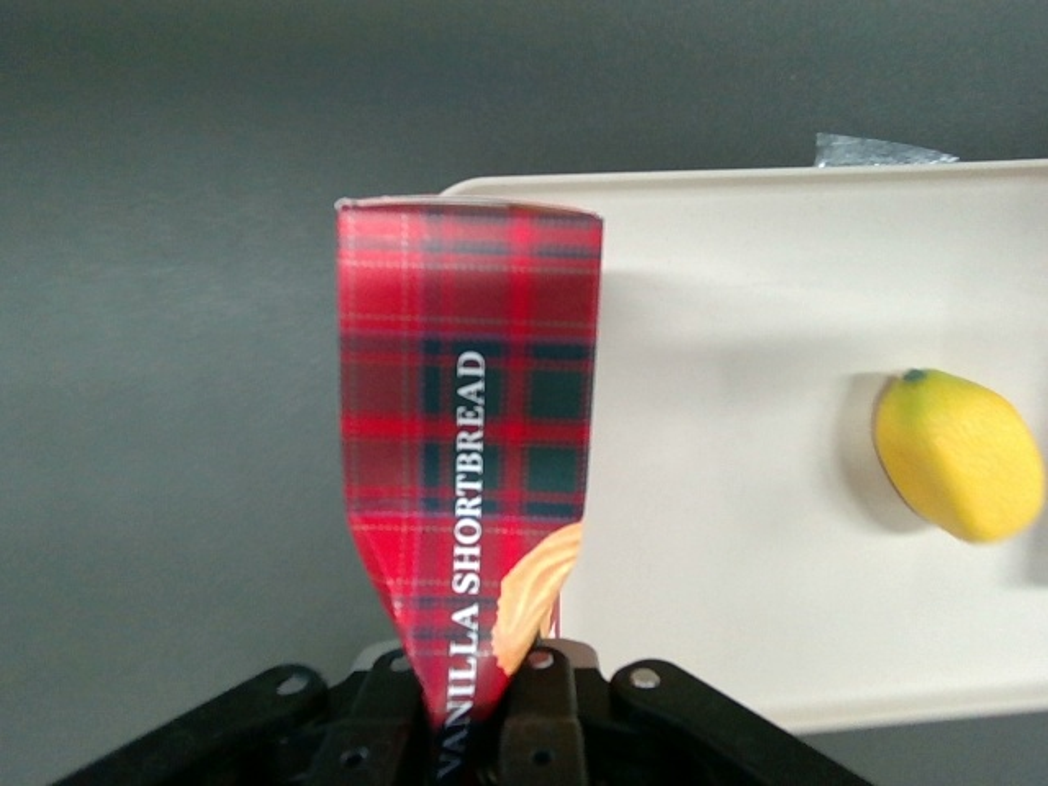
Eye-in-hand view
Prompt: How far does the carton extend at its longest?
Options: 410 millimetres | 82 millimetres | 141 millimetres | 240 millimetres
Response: 82 millimetres

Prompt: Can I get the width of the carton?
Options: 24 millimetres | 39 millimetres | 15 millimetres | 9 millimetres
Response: 39 millimetres

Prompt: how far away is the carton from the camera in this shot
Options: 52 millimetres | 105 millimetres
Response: 105 millimetres

